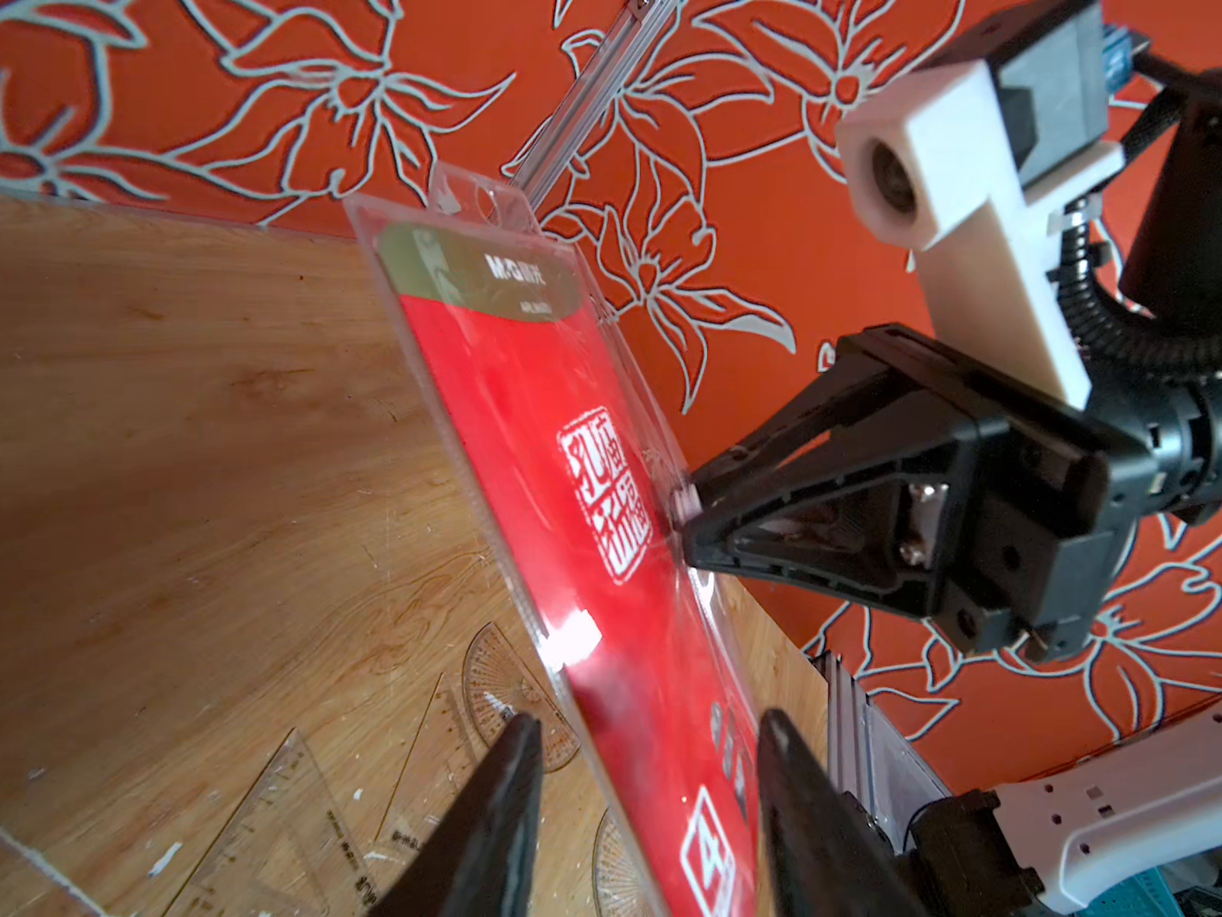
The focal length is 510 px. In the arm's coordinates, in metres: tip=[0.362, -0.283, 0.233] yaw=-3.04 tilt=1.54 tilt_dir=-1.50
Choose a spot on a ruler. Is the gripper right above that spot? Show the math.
Ruler: at (283, 861)
Going straight down, the gripper lands at: (632, 745)
Offset right in the picture ≈ -0.016 m
Offset up in the picture ≈ 0.048 m, after correcting for the viewing angle (in raw pixels, the point is below the landing spot)
Picture right, in the arm's axes = (cos(yaw), sin(yaw)) = (cos(-3.04), sin(-3.04)) = (-0.995, -0.101)
Picture up, in the arm's axes = (-sin(yaw), cos(yaw)) = (0.101, -0.995)
Move = offset right · picture right + offset up · picture up = -0.016 · (-0.995, -0.101) + 0.048 · (0.101, -0.995) = (0.021, -0.046) m
Target = tip + move = (0.362, -0.283) + (0.021, -0.046) = (0.383, -0.329) m
Length of the move = √(0.021² + (-0.046)²) = 0.051 m
Lined up (within 0.02 m)? 0.051 ≥ 0.02, so no
